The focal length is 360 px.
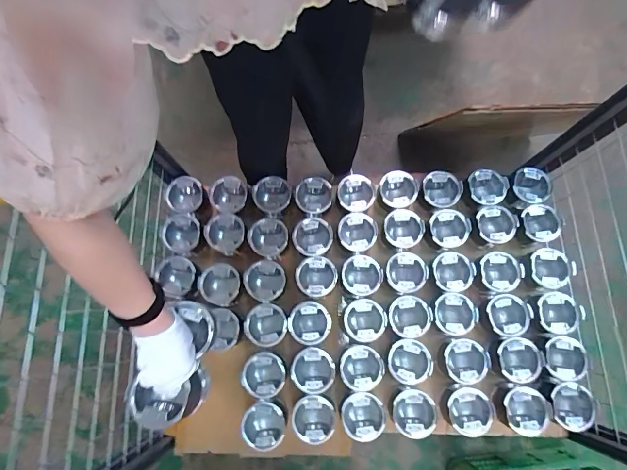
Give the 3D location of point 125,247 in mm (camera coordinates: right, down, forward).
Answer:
(-220, 15, 418)

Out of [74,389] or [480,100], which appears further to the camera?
[480,100]

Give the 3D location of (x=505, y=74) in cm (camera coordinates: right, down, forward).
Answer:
(82.5, -68.9, 152.6)

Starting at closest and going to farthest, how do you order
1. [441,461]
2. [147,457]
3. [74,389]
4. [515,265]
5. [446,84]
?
[74,389]
[147,457]
[515,265]
[441,461]
[446,84]

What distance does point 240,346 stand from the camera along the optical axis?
0.945 m

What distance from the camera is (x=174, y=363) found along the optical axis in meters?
0.547

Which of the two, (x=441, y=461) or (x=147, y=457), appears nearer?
(x=147, y=457)

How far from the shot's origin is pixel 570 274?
0.862m

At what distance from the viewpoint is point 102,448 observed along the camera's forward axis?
2.122 feet

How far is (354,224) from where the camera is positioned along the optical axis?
914 millimetres

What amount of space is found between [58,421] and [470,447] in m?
1.134

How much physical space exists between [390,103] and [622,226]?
35.19 inches

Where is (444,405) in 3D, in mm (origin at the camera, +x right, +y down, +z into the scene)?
(312, 407, 849)

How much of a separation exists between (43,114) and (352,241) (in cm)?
74.5

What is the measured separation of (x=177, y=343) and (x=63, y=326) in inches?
7.54

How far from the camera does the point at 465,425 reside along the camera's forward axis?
31.55 inches

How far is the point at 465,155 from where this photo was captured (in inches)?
60.37

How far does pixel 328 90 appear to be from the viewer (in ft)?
2.241

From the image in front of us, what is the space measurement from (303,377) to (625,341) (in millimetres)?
694

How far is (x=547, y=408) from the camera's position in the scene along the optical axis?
80.1 centimetres

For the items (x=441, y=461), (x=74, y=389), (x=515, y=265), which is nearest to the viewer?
(x=74, y=389)

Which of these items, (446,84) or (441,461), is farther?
(446,84)

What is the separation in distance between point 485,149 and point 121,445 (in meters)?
1.558
